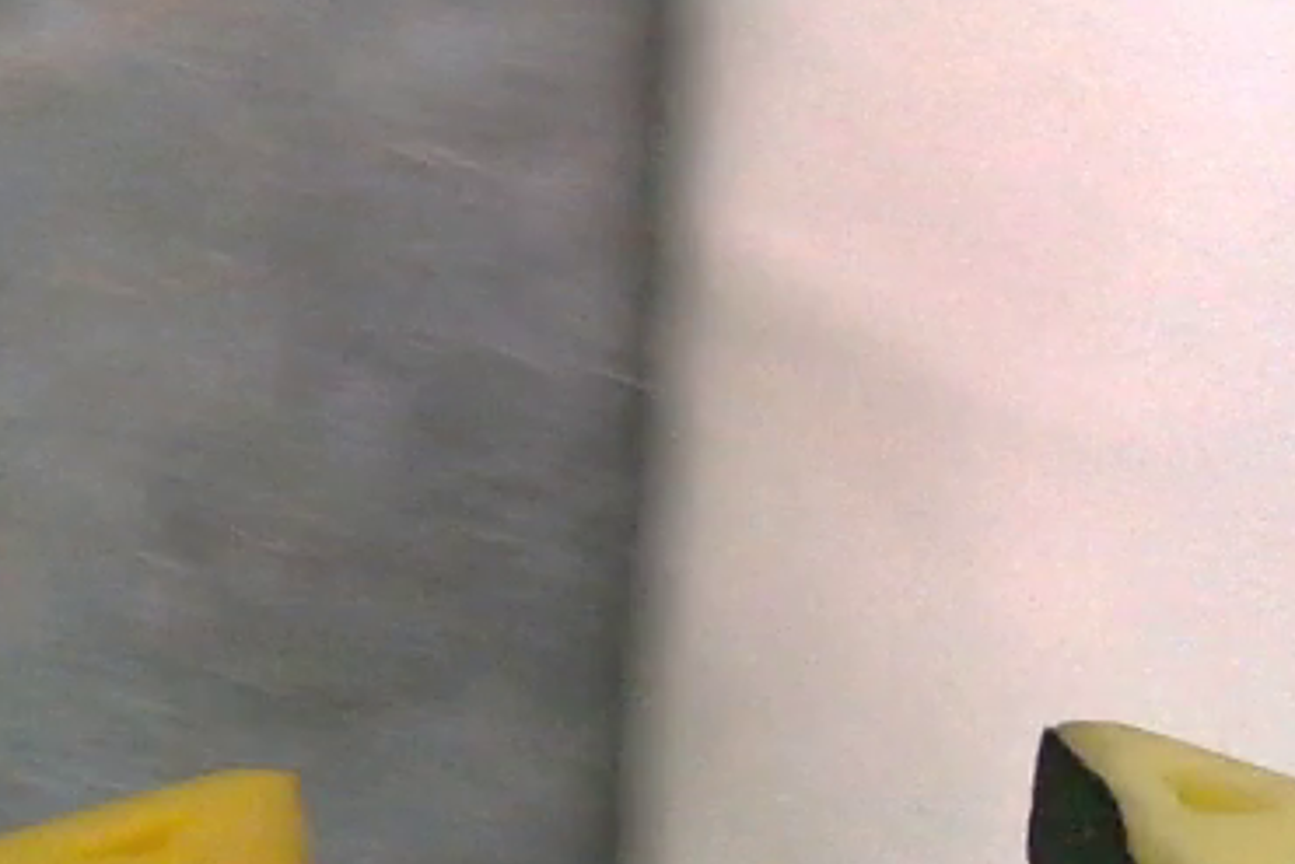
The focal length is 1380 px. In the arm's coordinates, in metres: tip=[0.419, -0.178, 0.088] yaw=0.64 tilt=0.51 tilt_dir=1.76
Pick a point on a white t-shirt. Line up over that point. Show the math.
White t-shirt: at (1226, 148)
Spot straight below the gripper: (529, 584)
Error right in the image ~ 0.092 m
Error up in the image ~ 0.052 m
Image right, in the arm's axes = (cos(yaw), sin(yaw)) = (cos(0.64), sin(0.64)) = (0.802, 0.597)
Image up, in the arm's axes = (-sin(yaw), cos(yaw)) = (-0.597, 0.802)
Move = error right * image right + error up * image up = 0.092 * (0.802, 0.597) + 0.052 * (-0.597, 0.802) = (0.043, 0.097) m
Target = tip + move = (0.419, -0.178) + (0.043, 0.097) = (0.462, -0.081) m
Distance to move = sqrt(0.043**2 + 0.097**2) = 0.106 m
Lined up already (within 0.02 m)? 0.106 >= 0.02, so no
